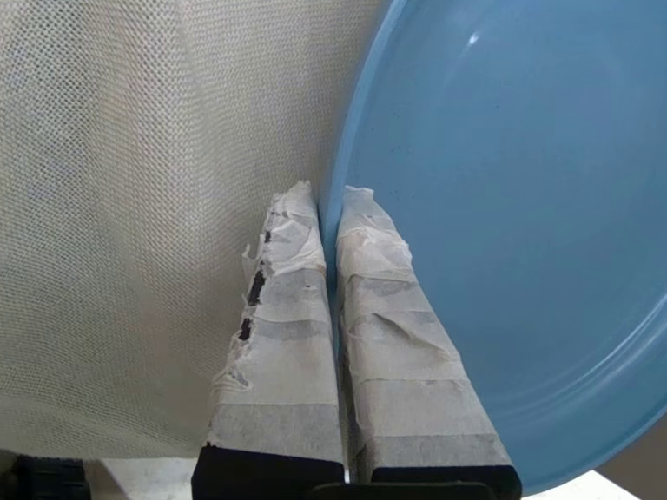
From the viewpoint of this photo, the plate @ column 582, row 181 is 0.188 metres away.
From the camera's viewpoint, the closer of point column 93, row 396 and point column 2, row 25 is point column 2, row 25.
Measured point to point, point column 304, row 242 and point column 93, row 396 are 0.068 metres apart.
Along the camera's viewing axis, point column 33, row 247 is 0.099 metres out.
